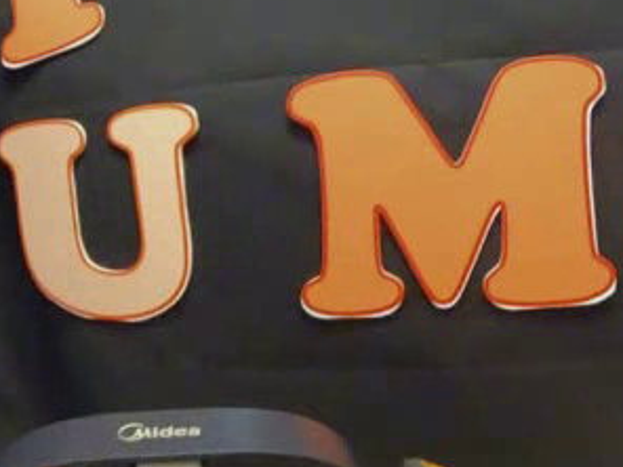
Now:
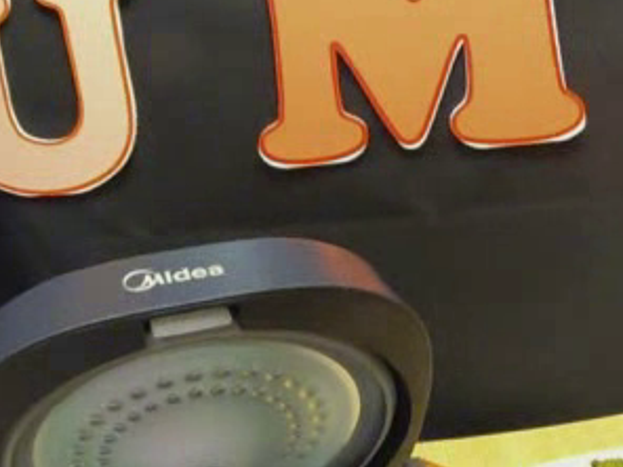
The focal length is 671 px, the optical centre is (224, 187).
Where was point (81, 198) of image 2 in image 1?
[136, 325]
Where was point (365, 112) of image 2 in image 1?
[402, 272]
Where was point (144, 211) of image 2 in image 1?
[192, 342]
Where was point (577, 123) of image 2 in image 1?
[606, 288]
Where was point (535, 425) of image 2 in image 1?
out of view
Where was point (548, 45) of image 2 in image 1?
[583, 212]
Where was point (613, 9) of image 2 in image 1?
out of view
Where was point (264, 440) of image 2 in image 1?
out of view
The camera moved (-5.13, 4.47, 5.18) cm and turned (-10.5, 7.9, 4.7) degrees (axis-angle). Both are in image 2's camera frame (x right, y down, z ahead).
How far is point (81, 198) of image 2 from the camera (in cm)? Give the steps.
Match in image 1: (136, 325)
Lens distortion: too large to triangulate
Depth ≈ 82.0 cm
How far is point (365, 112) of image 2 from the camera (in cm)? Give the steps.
Match in image 1: (402, 272)
Lens distortion: too large to triangulate
Depth ≈ 71.1 cm
